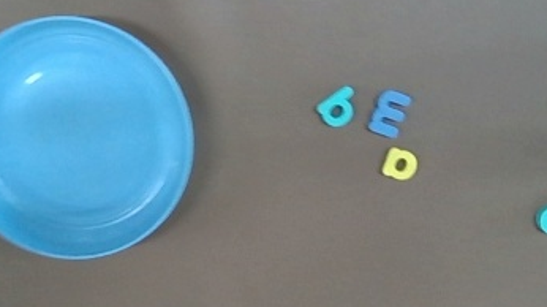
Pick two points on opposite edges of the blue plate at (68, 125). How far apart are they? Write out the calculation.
Physical span ≈ 19.7 cm
Edges: (68, 16), (68, 257)
Apparent span = 257 − 16 = 241 px
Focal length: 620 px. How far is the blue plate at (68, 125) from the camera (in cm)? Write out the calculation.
Distance = focal length × physical span ÷ apparent span = 620 × 19.7 ÷ 241 = 50.7 cm
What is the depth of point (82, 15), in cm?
49.1
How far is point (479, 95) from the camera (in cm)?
49.7
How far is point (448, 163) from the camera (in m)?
0.51
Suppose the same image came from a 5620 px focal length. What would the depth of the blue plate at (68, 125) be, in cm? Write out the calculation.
Distance = focal length × physical span ÷ apparent span = 5620 × 19.7 ÷ 241 = 459.4 cm
